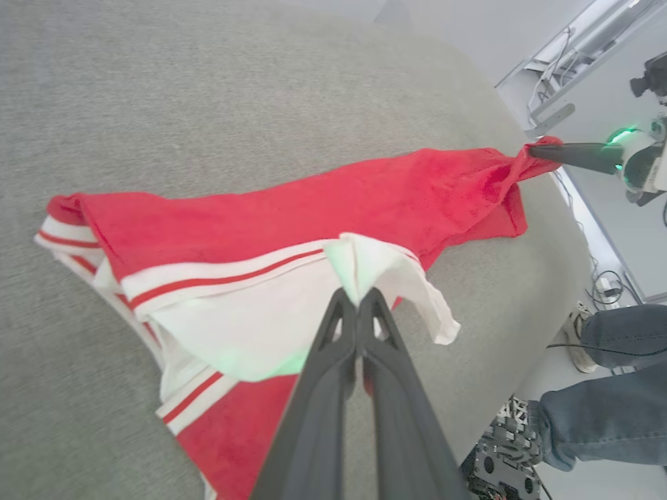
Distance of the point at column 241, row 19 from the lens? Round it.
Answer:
About 32cm
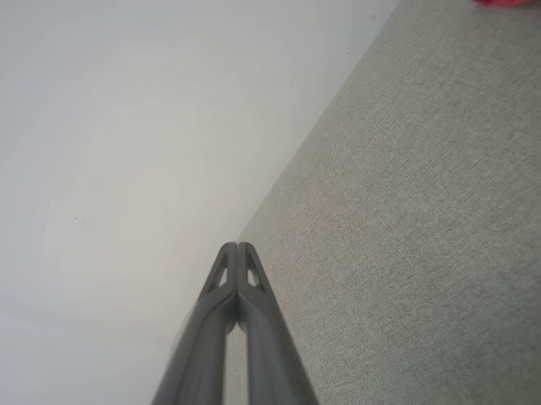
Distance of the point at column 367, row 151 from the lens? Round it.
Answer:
About 26cm
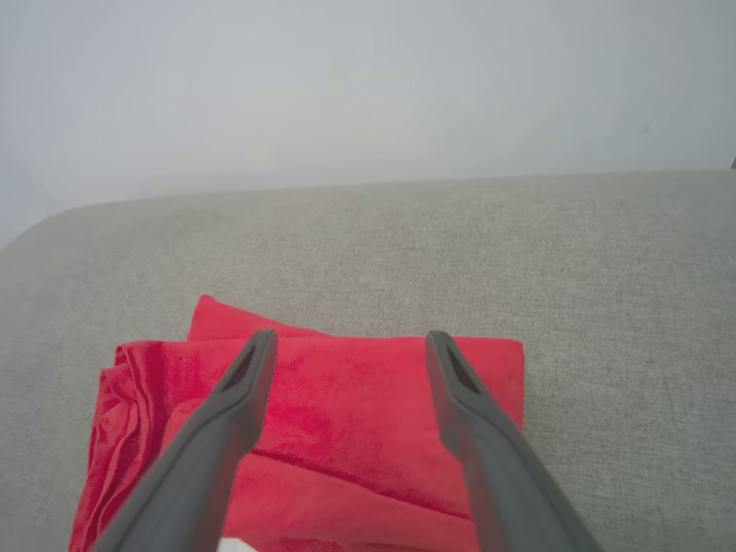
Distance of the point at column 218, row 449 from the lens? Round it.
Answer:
About 7cm
